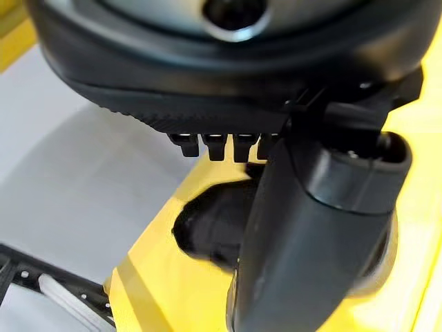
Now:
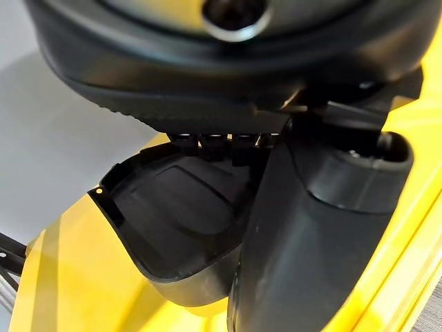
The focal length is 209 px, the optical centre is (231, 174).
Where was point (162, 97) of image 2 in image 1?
on the gripper
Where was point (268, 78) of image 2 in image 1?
on the gripper
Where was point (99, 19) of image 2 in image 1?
on the gripper
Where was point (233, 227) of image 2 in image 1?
hidden
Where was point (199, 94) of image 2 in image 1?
on the gripper
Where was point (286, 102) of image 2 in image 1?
on the gripper
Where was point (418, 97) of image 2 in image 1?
on the gripper
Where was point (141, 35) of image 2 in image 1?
on the gripper
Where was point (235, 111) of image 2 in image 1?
on the gripper
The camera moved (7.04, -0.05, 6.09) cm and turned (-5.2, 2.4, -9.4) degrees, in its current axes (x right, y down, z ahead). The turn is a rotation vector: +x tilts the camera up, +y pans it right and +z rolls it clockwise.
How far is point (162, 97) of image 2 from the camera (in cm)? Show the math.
In image 1: it moves with the camera, so can't triangulate
Depth ~ 5.5 cm
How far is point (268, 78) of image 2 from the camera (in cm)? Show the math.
In image 1: it moves with the camera, so can't triangulate
Depth ~ 5.0 cm
